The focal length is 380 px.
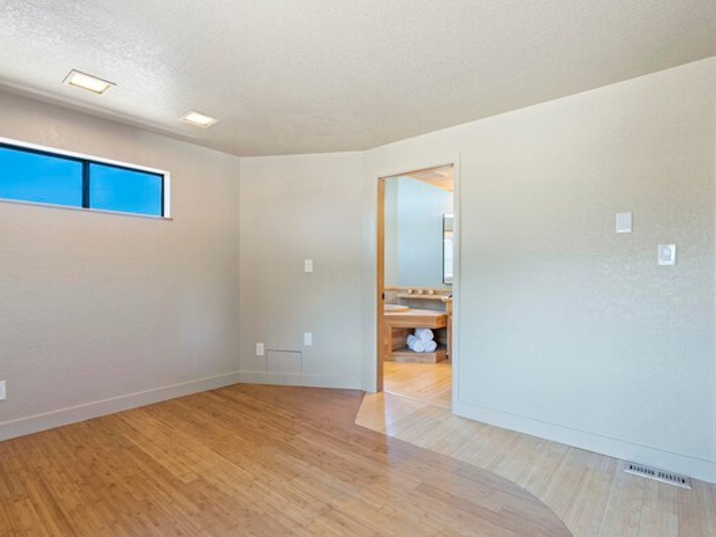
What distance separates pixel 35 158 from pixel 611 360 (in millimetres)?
4112

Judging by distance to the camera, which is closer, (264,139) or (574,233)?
(574,233)

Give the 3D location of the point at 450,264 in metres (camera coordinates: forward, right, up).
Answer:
(5.79, 1.38, 0.06)

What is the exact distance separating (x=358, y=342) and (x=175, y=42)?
2.73 m

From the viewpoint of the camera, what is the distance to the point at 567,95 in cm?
253

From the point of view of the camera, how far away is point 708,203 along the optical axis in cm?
210

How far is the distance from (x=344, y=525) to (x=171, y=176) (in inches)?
120

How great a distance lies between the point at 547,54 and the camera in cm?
206

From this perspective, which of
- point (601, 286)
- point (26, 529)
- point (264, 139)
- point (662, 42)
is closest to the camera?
point (26, 529)

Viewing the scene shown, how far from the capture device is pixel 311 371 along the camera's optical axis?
3801mm

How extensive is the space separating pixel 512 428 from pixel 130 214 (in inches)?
133

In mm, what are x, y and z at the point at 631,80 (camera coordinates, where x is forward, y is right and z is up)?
(2318, 1612, 1109)

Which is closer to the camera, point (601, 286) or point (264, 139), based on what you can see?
point (601, 286)

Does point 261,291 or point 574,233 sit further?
point 261,291

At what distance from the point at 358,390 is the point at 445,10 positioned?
3058 mm

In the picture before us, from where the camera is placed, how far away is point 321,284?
3.80m

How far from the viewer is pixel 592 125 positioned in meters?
2.47

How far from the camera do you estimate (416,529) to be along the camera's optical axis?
168 centimetres

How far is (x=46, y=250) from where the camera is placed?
2667mm

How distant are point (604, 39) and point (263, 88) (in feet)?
6.16

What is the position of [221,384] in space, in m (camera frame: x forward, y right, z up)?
(3.73, -1.35, -1.15)

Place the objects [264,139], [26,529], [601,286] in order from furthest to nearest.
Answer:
[264,139]
[601,286]
[26,529]

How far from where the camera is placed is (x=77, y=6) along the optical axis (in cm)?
168
